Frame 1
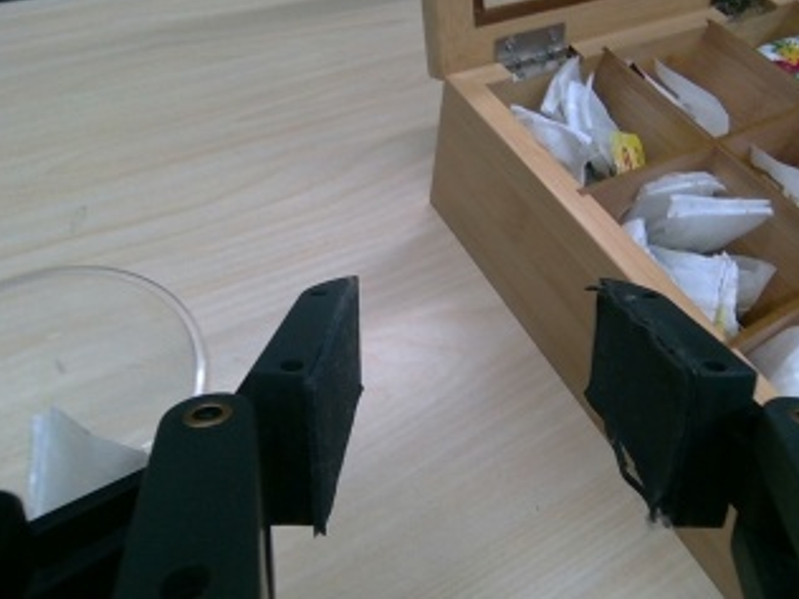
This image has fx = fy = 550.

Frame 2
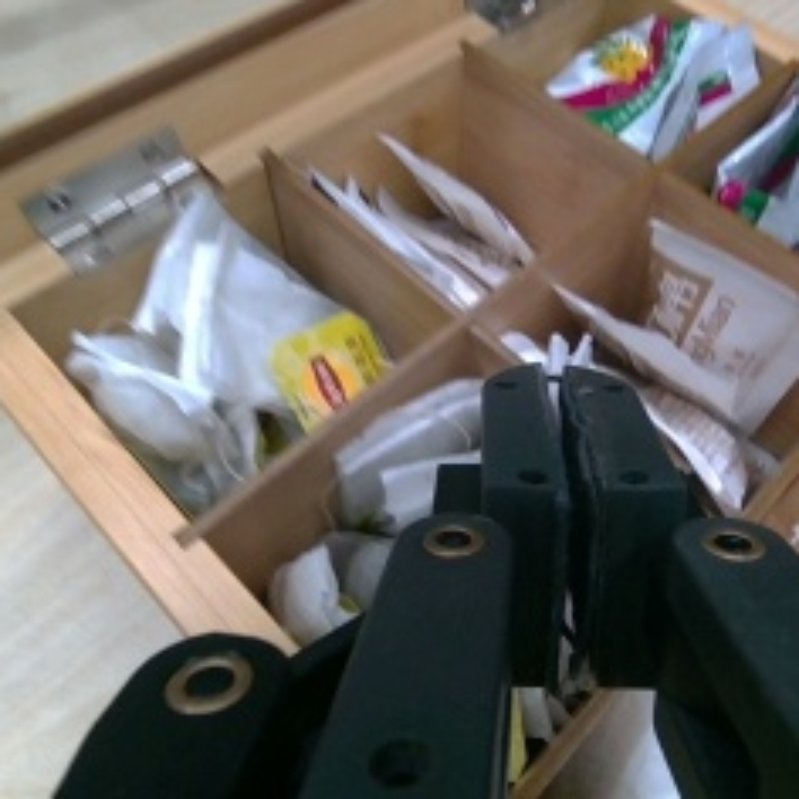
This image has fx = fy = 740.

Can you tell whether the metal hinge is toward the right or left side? left
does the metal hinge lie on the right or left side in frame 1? right
